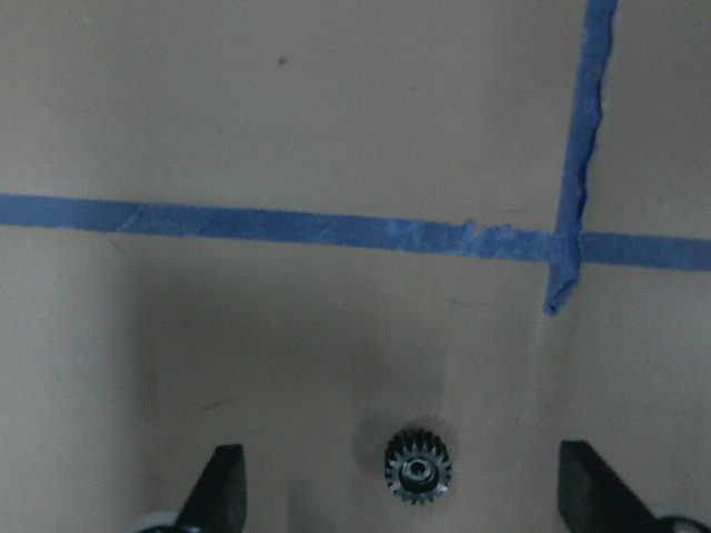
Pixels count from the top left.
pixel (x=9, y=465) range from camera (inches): 7.2
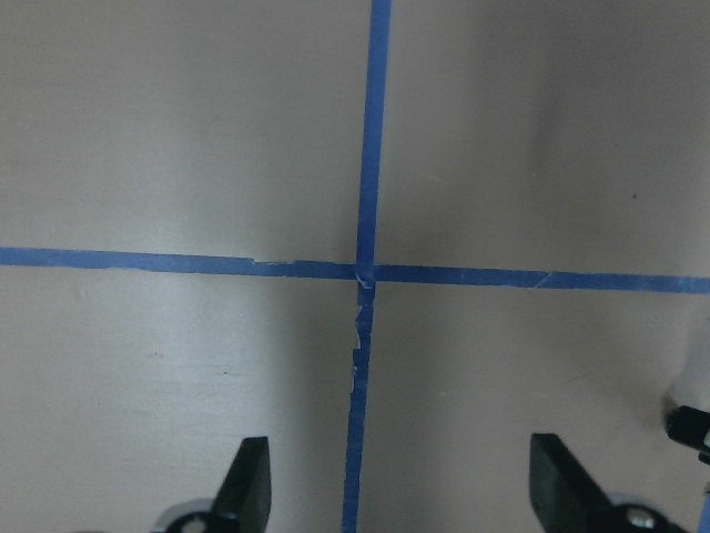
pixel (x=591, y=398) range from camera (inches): 12.6
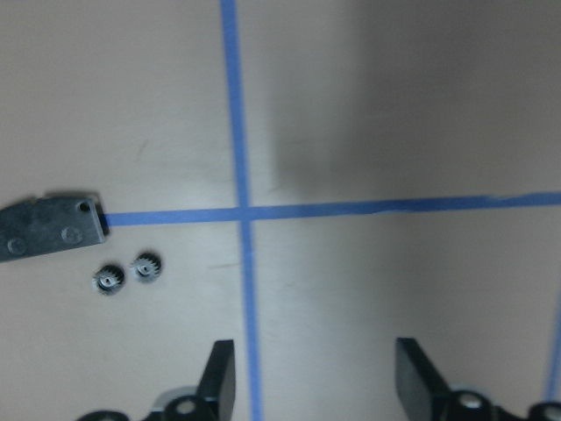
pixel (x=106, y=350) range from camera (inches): 14.1
